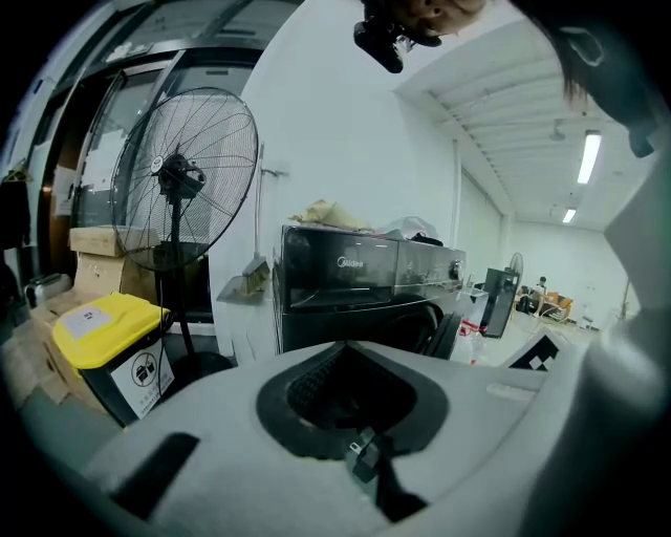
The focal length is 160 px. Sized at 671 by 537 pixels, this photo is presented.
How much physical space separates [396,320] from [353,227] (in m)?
0.239

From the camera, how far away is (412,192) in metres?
1.302

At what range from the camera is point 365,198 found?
1.109 meters

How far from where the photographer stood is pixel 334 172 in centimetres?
97.2

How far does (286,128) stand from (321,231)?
1013 mm

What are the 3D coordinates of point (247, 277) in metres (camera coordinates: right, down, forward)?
(-0.412, 0.052, 0.660)

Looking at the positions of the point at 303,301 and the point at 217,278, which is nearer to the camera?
the point at 303,301

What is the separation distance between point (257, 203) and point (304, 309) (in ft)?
2.485

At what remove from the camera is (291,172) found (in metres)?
0.859

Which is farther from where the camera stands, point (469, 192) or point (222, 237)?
point (469, 192)

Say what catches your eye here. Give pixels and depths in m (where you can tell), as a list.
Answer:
- fan [184,178]
- machine [355,282]: 0.267 m

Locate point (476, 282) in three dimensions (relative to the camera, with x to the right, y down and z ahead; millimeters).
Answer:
(2754, 336, 2590)

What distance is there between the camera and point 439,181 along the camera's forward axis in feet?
4.790

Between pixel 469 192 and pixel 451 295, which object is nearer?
pixel 451 295

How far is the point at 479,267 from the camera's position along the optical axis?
2.555 m

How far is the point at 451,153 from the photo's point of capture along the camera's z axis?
4.943 ft

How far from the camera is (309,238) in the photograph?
0.228 metres

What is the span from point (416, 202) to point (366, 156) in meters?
0.647
